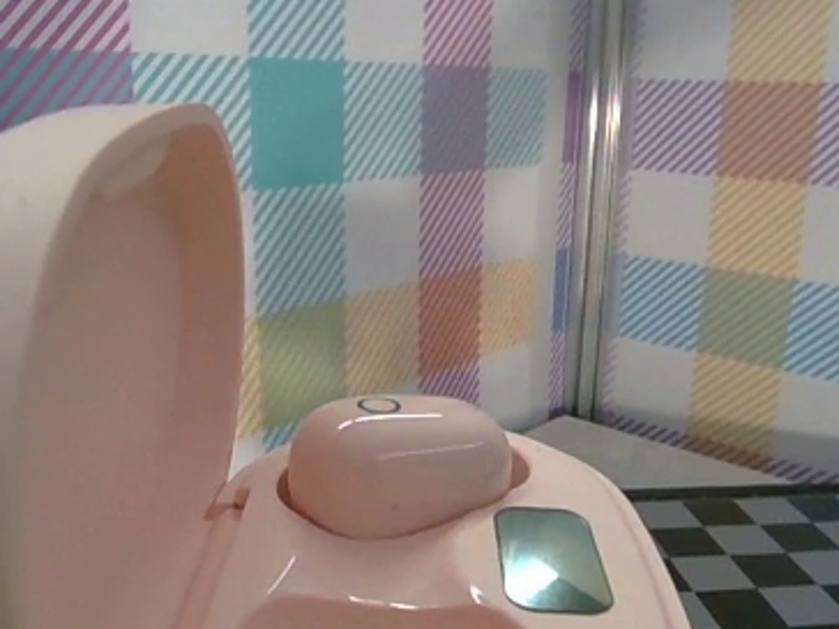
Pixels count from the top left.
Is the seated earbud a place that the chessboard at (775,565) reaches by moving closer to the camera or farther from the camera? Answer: closer
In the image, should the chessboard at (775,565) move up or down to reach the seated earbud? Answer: up
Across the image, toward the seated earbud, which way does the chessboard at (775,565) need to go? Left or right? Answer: left
